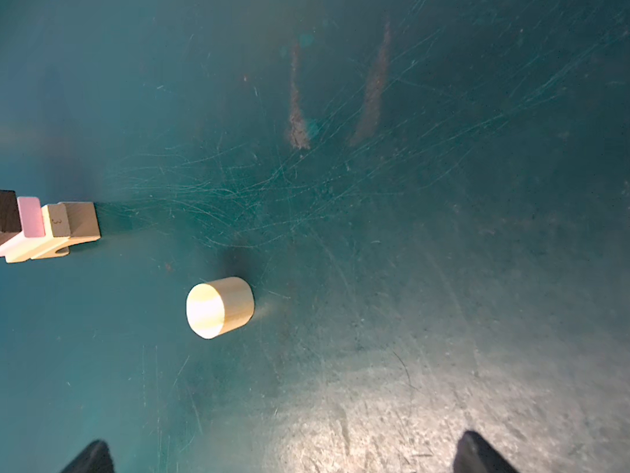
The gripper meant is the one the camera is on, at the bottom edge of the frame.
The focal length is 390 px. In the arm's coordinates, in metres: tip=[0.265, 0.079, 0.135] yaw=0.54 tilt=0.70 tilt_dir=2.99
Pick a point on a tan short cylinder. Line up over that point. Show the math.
Tan short cylinder: at (220, 302)
Spot straight below the gripper: (401, 330)
Gap right in the picture: about -0.095 m
Gap up in the picture: about 0.008 m
Picture right, in the arm's axes = (cos(yaw), sin(yaw)) = (cos(0.54), sin(0.54)) = (0.858, 0.514)
Picture up, in the arm's axes = (-sin(yaw), cos(yaw)) = (-0.514, 0.858)
Move = gap right * picture right + gap up * picture up = -0.095 * (0.858, 0.514) + 0.008 * (-0.514, 0.858) = (-0.086, -0.042) m
New position = tip + move = (0.265, 0.079) + (-0.086, -0.042) = (0.179, 0.037) m
Distance to move = sqrt((-0.086)^2 + (-0.042)^2) = 0.096 m
Already lined up (within 0.02 m)? 0.096 >= 0.02, so no
